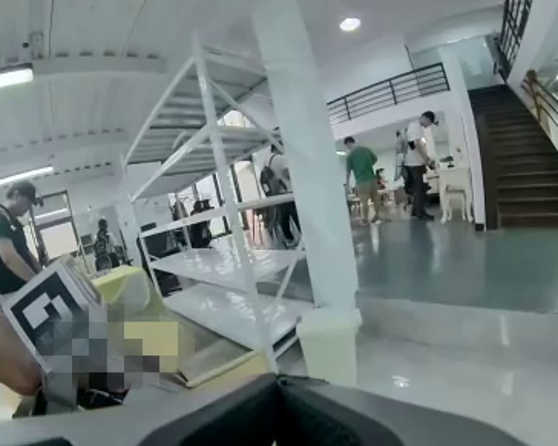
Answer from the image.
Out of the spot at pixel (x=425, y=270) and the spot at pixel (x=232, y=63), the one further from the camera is the spot at pixel (x=425, y=270).
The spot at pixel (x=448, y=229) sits 2.59 meters from the camera.
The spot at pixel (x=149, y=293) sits 1.20 meters from the camera.
